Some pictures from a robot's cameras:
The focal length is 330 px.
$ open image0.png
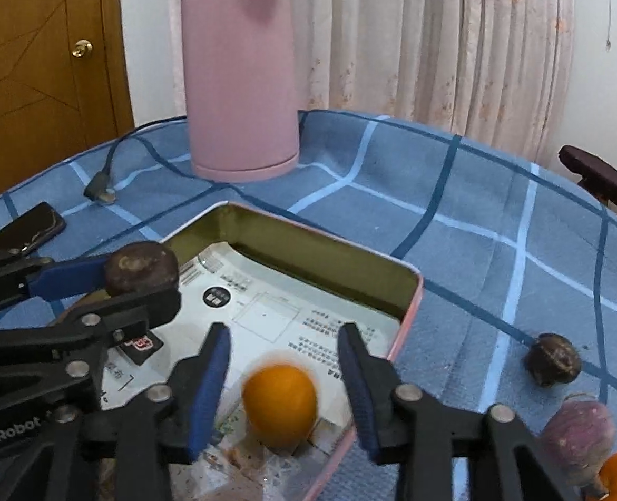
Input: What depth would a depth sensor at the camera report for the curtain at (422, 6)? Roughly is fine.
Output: 93 cm.
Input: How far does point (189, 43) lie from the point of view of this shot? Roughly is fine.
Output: 27 cm.
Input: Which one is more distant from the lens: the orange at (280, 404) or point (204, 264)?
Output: Point (204, 264).
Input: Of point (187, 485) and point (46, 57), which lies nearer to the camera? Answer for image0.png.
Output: Point (187, 485).
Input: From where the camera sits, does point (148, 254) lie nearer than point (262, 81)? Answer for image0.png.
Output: Yes.
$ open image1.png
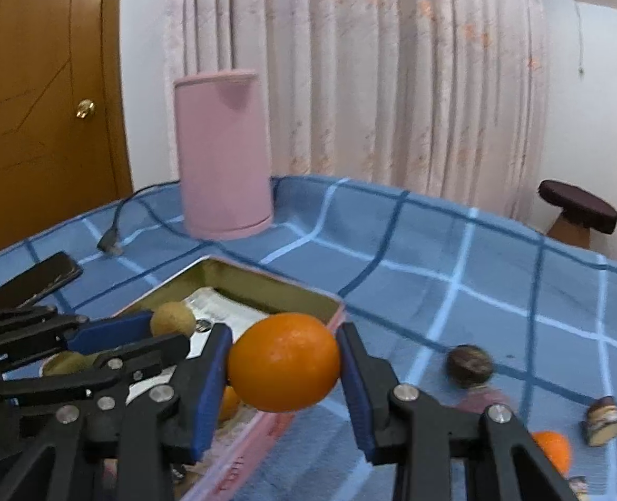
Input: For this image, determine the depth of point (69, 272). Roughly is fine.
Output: 33 cm.
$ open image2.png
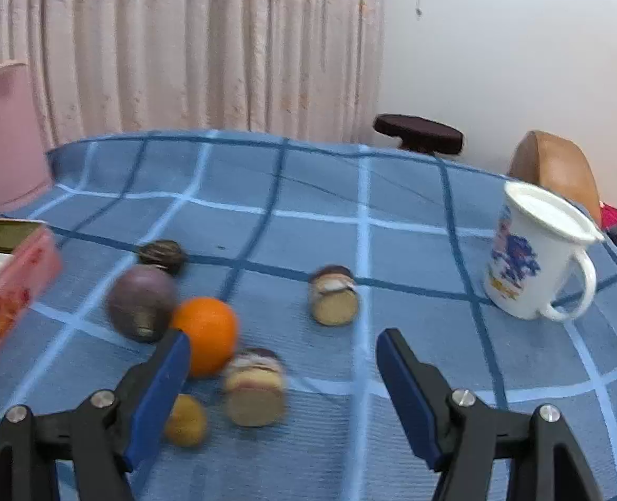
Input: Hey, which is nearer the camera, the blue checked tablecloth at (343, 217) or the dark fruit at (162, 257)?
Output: The dark fruit.
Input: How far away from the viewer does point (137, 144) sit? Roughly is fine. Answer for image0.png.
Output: 38 cm.
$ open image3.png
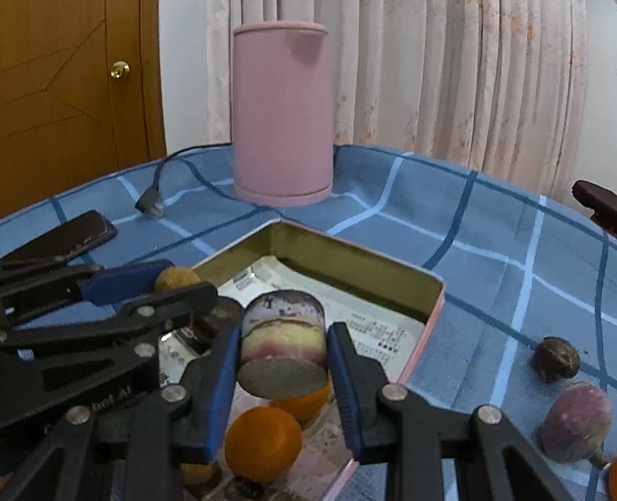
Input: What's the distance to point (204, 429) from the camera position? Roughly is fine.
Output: 7 cm.
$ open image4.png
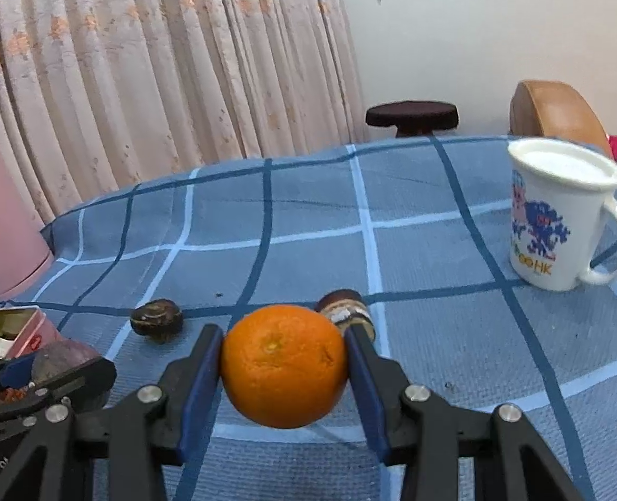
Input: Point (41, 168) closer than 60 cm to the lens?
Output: No.
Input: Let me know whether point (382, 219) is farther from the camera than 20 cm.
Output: Yes.
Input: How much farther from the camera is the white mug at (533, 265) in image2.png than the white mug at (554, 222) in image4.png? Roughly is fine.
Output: 4 cm.
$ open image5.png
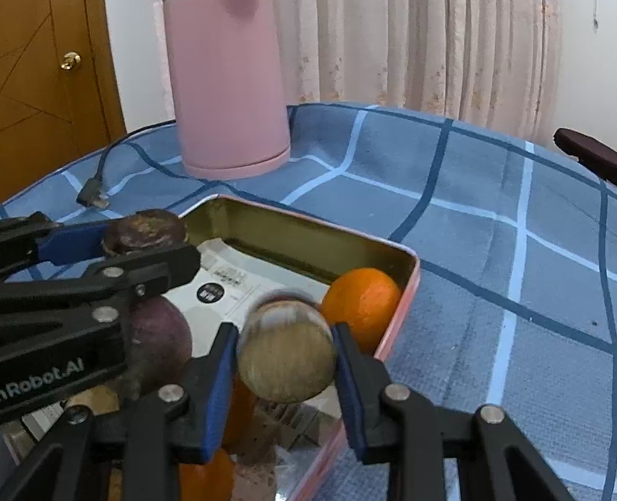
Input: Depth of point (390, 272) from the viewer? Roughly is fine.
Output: 18 cm.
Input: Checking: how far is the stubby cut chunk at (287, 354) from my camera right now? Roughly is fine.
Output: 10 cm.
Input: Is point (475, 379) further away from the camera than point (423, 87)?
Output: No.
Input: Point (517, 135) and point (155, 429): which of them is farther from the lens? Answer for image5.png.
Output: Point (517, 135).
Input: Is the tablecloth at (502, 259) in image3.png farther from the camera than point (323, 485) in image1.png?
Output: Yes.
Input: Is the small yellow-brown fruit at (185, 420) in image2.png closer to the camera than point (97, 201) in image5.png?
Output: Yes.
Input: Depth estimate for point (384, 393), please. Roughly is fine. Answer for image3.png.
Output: 8 cm.
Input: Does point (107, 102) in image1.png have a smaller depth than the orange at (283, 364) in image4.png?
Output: No.
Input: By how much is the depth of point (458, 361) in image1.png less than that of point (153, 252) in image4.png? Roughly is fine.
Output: 13 cm.
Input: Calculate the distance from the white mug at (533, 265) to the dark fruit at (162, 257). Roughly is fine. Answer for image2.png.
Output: 30 cm.
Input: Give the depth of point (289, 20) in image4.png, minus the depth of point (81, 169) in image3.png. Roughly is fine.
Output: 78 cm.
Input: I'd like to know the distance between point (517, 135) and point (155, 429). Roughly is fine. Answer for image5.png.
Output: 228 cm.
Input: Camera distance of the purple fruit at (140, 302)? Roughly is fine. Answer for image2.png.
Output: 17 cm.
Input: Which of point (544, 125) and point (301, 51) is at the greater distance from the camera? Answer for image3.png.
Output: Point (544, 125).
